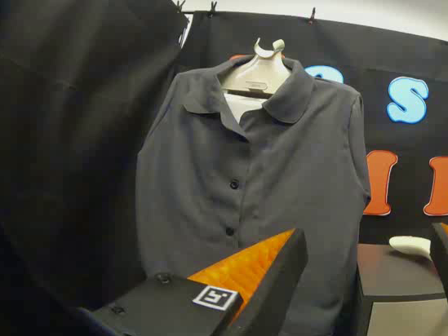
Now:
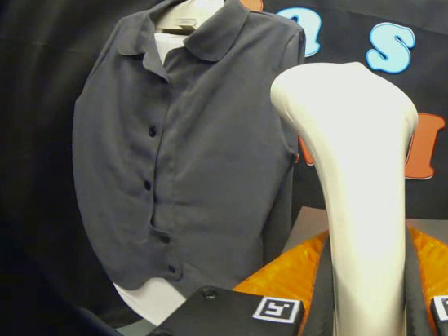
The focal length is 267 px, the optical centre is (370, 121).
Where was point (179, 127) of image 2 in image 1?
[263, 181]
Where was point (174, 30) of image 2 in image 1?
[241, 92]
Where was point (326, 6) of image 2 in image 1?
[345, 63]
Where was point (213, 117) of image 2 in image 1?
[296, 170]
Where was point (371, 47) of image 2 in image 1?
[391, 101]
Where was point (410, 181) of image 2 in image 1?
[435, 217]
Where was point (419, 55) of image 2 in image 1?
[433, 105]
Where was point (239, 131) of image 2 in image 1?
[321, 182]
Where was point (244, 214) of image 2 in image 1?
[330, 249]
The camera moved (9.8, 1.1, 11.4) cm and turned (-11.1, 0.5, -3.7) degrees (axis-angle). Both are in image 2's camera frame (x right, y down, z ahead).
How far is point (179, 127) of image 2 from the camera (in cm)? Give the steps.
Match in image 1: (263, 181)
Lens distortion: too large to triangulate
Estimated depth ~ 34.0 cm
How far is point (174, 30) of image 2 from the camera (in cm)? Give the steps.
Match in image 1: (241, 92)
Lens distortion: too large to triangulate
Estimated depth ~ 36.7 cm
